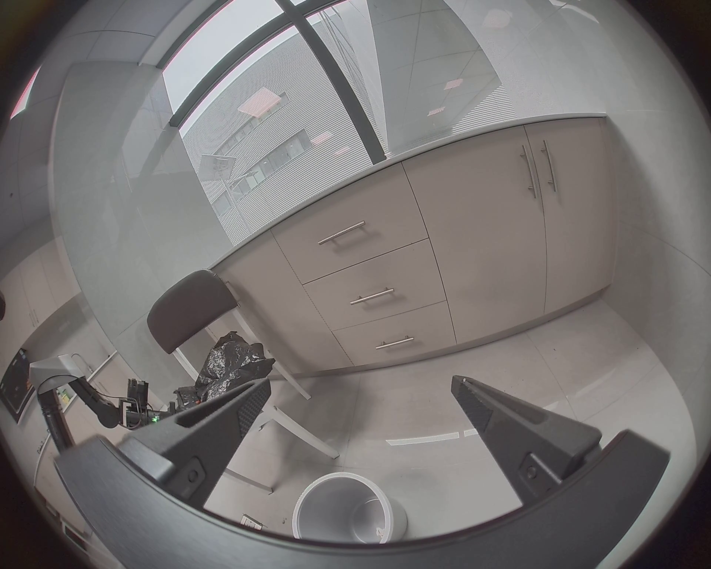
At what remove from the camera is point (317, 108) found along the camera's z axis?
72.9cm

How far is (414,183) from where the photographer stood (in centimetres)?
44.6

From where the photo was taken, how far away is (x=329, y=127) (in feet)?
2.562

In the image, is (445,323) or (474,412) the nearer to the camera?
(474,412)

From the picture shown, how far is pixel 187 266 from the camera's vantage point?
0.929 metres

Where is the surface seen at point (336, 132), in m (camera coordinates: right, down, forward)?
(-0.097, -0.750, 0.792)

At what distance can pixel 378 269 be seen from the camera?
0.583 meters

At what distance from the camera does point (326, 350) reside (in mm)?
813

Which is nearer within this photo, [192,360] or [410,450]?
[410,450]

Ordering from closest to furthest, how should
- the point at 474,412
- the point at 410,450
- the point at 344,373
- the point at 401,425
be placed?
the point at 474,412 → the point at 410,450 → the point at 401,425 → the point at 344,373

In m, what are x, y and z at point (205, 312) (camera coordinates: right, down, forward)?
(-0.579, 0.109, 0.620)

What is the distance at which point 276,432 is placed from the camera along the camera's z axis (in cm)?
75.6

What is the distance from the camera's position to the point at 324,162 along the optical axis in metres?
0.885

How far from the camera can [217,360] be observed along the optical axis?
1.783 feet

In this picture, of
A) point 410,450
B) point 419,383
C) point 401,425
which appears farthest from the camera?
point 419,383

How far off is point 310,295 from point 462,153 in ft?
2.095

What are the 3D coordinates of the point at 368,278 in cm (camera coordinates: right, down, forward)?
(4.1, -1.9, 60.5)

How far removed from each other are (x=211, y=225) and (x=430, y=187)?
142.8 cm

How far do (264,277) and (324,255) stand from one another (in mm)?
267

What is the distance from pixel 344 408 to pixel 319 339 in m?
0.339

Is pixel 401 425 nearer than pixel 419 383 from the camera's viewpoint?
Yes

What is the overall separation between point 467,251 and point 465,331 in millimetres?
310

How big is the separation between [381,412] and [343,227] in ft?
2.319
